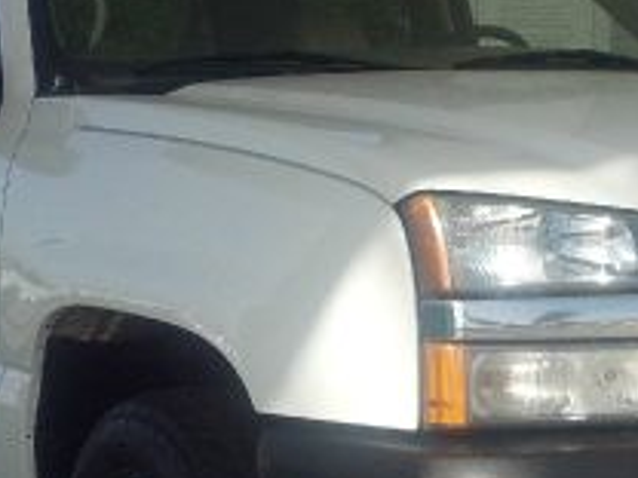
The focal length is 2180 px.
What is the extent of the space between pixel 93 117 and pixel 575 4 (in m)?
1.70

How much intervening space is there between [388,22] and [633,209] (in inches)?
69.0

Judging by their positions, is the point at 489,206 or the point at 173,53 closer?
the point at 489,206

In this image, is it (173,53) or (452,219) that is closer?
(452,219)

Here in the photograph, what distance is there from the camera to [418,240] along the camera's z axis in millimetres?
3388

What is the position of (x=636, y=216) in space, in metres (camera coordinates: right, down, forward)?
(0.50, -0.04, 3.41)

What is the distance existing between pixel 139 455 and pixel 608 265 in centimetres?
96

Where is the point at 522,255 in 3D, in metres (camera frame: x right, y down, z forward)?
(0.32, 0.03, 3.39)

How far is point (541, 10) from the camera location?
537 cm

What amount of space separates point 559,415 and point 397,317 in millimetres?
291

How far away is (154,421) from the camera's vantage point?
3.85m

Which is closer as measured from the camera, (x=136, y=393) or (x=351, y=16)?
(x=136, y=393)

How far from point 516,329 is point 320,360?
1.08 feet

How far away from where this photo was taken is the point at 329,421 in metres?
3.42

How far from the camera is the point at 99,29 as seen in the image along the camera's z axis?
15.4ft

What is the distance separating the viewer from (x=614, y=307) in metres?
3.34

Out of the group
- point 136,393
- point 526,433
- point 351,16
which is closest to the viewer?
point 526,433

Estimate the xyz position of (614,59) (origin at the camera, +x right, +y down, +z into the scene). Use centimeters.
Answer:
(69, -42, 509)

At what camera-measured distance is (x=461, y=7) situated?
5351mm

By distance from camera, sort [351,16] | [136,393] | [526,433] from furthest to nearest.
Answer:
1. [351,16]
2. [136,393]
3. [526,433]

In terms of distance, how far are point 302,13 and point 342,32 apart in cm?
10

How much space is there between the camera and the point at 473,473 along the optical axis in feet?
10.6

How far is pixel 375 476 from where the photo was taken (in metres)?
3.30
